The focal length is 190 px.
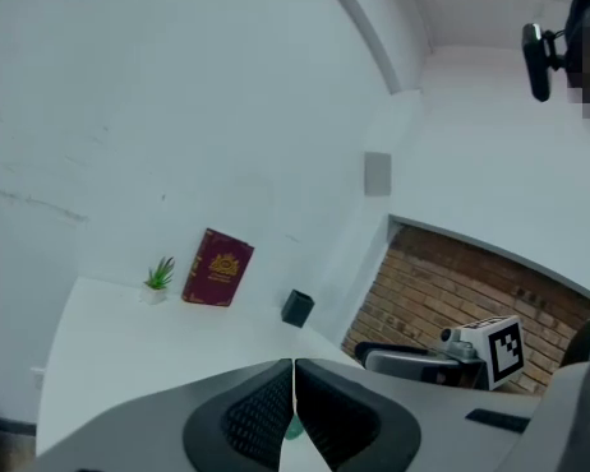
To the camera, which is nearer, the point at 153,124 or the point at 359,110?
the point at 153,124

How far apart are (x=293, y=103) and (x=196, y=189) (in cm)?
42.2

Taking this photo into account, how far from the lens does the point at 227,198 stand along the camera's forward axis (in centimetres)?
54.4

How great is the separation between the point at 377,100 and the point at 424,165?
42.3 centimetres

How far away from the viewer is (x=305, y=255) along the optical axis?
829mm

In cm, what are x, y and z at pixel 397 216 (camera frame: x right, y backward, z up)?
(52.7, -93.7, 11.3)

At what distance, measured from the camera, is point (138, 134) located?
35.0 cm

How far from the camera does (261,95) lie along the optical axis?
20.38 inches

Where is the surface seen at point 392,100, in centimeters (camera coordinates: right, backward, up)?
(54.0, -93.2, 77.8)

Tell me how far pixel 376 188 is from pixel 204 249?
87.0 centimetres

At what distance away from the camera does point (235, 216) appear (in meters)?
0.573

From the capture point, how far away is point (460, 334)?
0.170 meters

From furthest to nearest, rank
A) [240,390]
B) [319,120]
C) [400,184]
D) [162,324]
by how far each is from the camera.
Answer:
[400,184] → [319,120] → [162,324] → [240,390]

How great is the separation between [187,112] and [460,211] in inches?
42.76

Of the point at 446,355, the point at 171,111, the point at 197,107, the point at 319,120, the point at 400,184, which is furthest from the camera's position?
the point at 400,184

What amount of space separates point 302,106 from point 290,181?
0.269m

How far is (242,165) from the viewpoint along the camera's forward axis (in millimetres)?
547

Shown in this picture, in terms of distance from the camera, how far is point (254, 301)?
0.701 meters

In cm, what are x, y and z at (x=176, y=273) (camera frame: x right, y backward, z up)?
(-33.6, -48.6, -9.9)

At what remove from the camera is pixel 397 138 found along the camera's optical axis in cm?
83.8

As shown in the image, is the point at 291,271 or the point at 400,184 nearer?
the point at 291,271

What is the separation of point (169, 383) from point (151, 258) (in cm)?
32.9

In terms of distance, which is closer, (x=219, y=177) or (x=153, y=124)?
(x=153, y=124)
